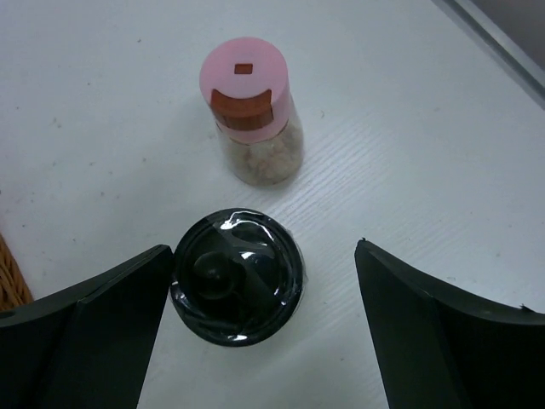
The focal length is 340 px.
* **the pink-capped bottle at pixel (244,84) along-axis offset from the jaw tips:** 3.0 inches.
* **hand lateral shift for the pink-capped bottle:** 0.4 inches left.
